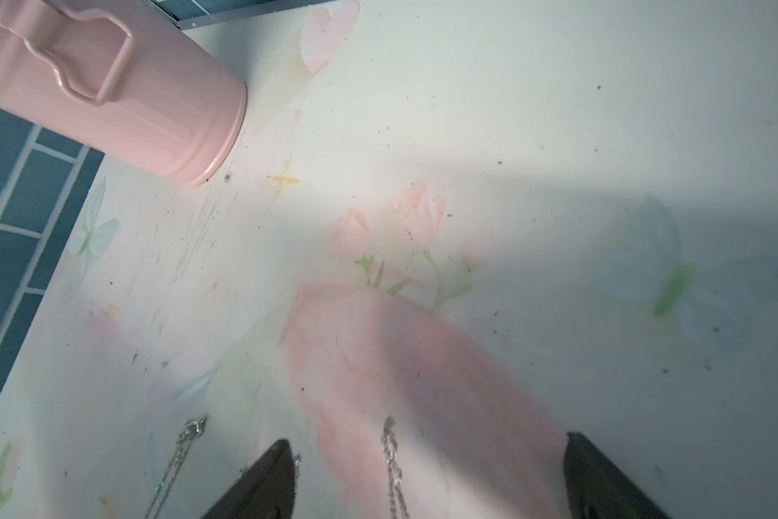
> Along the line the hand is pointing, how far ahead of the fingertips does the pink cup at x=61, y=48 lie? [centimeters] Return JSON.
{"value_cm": 12.3}
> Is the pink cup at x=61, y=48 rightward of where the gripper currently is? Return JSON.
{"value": false}
